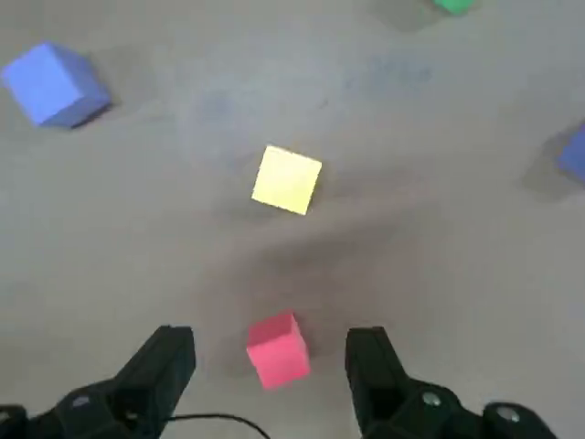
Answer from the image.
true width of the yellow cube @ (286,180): 6.3 centimeters
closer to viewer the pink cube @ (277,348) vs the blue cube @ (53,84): the blue cube
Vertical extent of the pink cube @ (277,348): 6.3 centimeters
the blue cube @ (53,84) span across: 8.9 centimeters
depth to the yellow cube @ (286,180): 38.7 centimeters
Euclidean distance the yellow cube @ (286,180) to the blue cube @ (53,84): 25.3 centimeters
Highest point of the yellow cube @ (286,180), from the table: 5.8 centimeters
